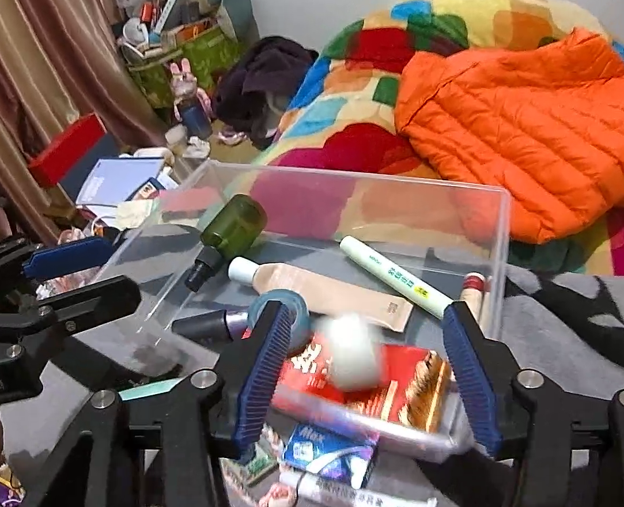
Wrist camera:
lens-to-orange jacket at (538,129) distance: 37 centimeters
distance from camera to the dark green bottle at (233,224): 30 centimeters
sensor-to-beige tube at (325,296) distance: 26 centimeters
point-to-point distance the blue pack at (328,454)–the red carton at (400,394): 6 centimeters
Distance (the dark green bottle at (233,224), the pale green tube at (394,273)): 14 centimeters
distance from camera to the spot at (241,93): 92 centimeters
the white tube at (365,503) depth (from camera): 15 centimeters
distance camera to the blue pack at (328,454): 18 centimeters
